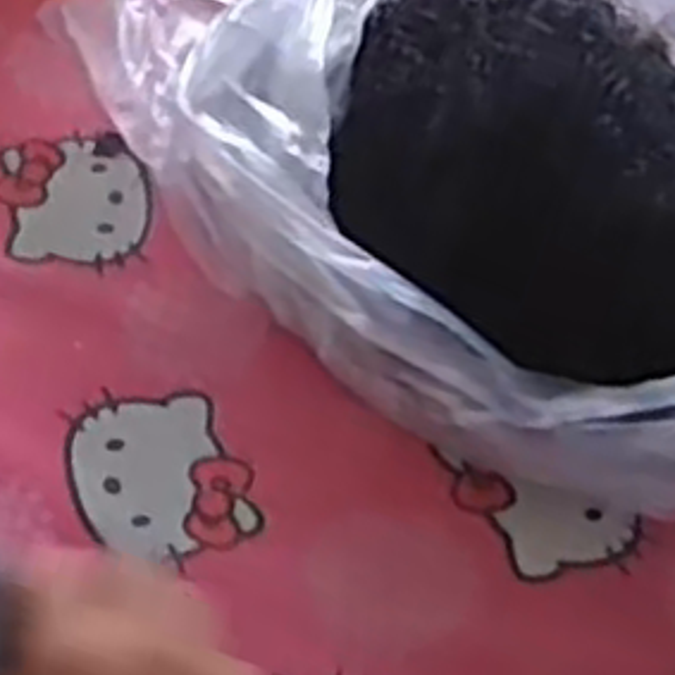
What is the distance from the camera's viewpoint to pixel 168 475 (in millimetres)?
638

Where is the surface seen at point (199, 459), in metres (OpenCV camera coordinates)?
(-0.059, 0.052, 0.644)

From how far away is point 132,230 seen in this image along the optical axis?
71.6cm

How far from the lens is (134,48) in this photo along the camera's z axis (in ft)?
2.291

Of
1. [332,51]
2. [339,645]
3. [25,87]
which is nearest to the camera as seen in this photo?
[339,645]

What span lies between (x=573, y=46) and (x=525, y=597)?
24.6cm

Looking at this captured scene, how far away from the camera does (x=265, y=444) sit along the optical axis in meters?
0.652

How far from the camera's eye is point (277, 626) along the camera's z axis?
0.604m

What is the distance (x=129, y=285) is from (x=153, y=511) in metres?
0.119

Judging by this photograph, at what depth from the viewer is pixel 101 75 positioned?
714 millimetres

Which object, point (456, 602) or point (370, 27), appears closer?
point (456, 602)

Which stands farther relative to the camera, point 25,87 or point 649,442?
point 25,87

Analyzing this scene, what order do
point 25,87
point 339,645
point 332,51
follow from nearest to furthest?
point 339,645 → point 332,51 → point 25,87

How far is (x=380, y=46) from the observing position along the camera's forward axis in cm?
68.4

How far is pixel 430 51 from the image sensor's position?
68.0cm

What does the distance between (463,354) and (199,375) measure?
13.7cm

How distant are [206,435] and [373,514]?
0.079 meters

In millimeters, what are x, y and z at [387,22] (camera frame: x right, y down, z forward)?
(23, -147, 693)

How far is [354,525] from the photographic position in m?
0.633

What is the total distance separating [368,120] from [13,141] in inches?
7.76

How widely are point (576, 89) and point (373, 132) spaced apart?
0.092m

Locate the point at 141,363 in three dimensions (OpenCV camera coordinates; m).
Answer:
(-0.087, 0.012, 0.668)
